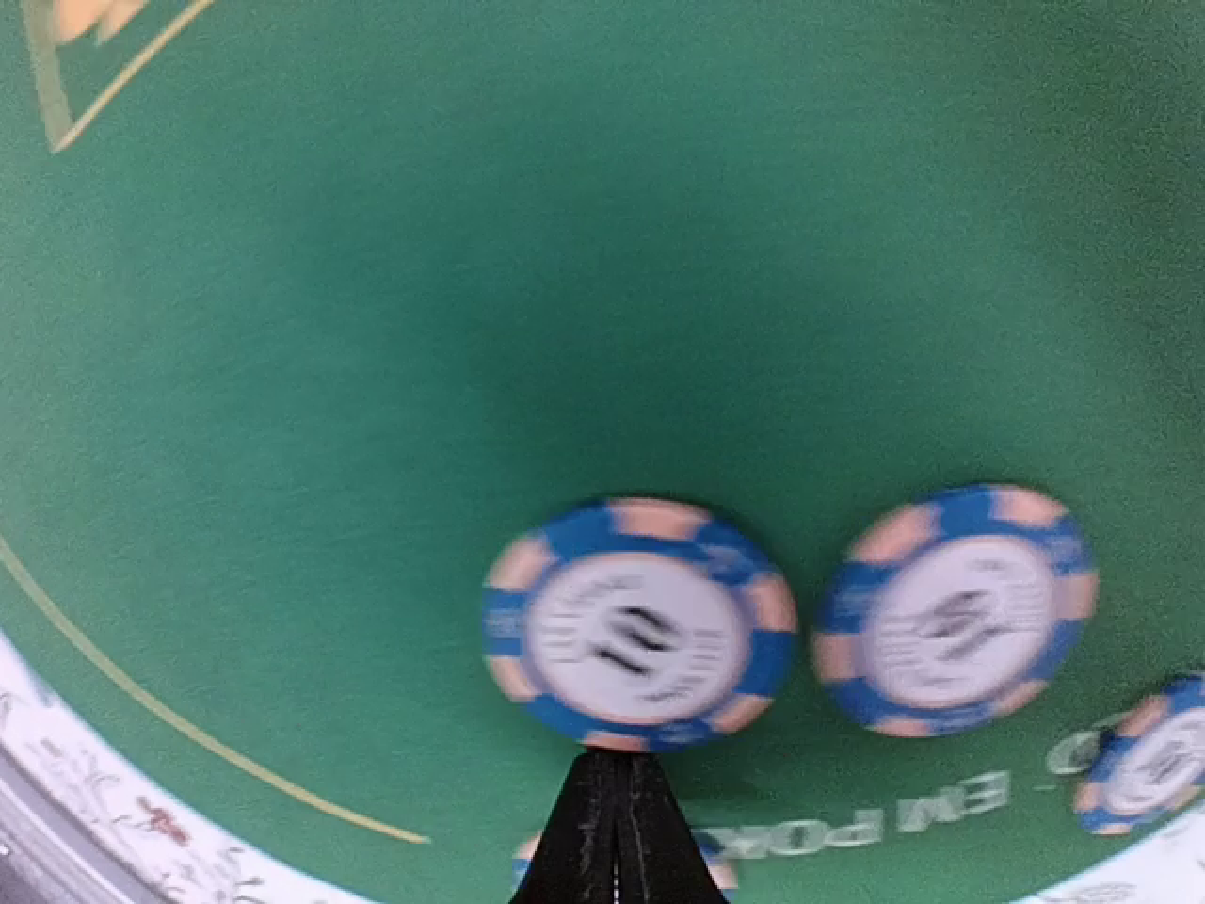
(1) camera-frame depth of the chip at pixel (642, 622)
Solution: 0.081 meters.
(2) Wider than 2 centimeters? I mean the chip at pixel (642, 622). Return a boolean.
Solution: True
